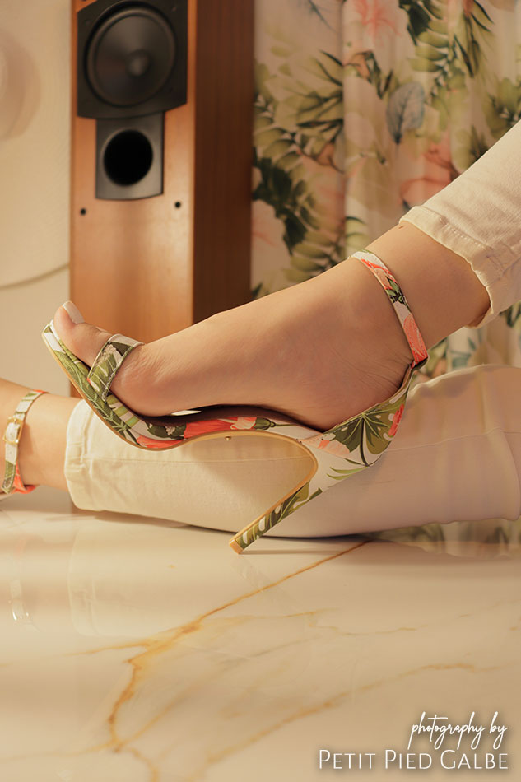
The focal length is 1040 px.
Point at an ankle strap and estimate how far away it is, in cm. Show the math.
Pixel: (397, 305)
Edges: (367, 250), (425, 360)
Size in the image = √((425 - 367)² + (360 - 250)²) = 124 px
True size ≈ 8.2 cm
Distance = focal length × true size / size in the image = 1040 × 8.2 / 124 = 68.8 cm
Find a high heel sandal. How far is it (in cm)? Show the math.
Pixel: (236, 422)
Edges: (85, 399), (397, 422)
Size in the image = √((397 - 85)² + (422 - 399)²) = 313 px
True size ≈ 21.3 cm
Distance = focal length × true size / size in the image = 1040 × 21.3 / 313 = 70.8 cm
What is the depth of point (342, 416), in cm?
71.2
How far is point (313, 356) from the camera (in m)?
0.688
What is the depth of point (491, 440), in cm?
73.8
